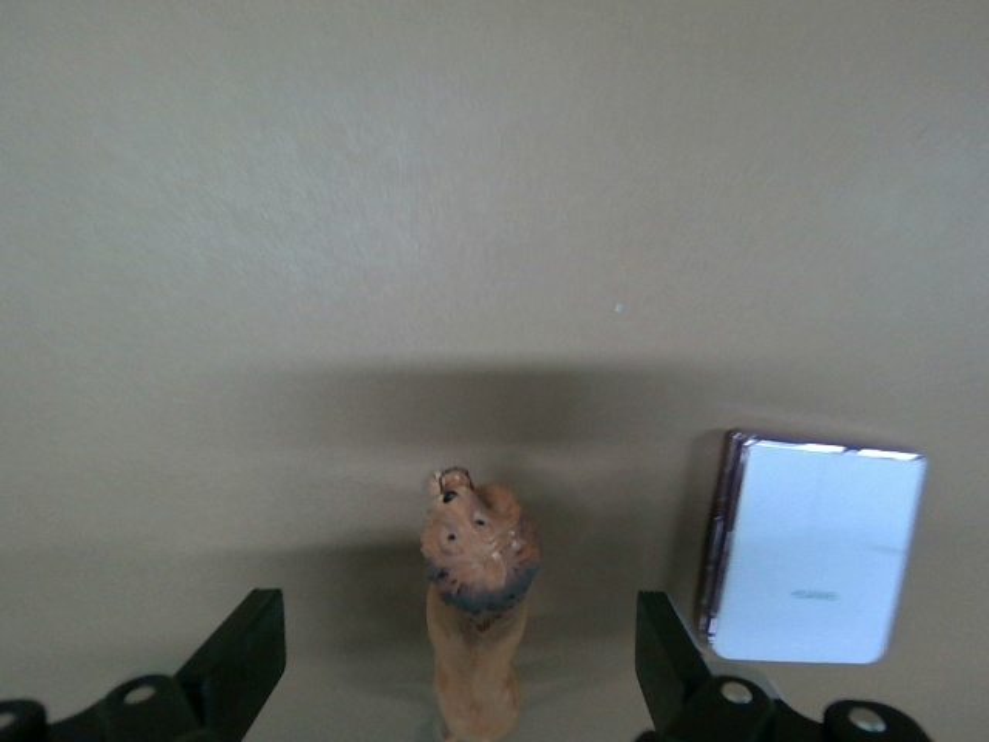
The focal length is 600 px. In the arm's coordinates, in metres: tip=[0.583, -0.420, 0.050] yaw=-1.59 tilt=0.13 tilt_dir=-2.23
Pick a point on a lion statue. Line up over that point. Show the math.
Lion statue: at (476, 611)
Where the gripper would land: (461, 604)
Error right in the picture ≈ 0.004 m
Error up in the picture ≈ -0.003 m
Picture right, in the arm's axes = (cos(yaw), sin(yaw)) = (cos(-1.59), sin(-1.59)) = (-0.019, -1.000)
Picture up, in the arm's axes = (-sin(yaw), cos(yaw)) = (1.000, -0.019)
Move = error right · picture right + error up · picture up = 0.004 · (-0.019, -1.000) + (-0.003) · (1.000, -0.019) = (-0.003, -0.004) m
Goal = tip + move = (0.583, -0.420) + (-0.003, -0.004) = (0.580, -0.424) m
Length of the move = √((-0.003)² + (-0.004)²) = 0.005 m
Lined up before the move (within 0.02 m)? 0.005 < 0.02, so yes
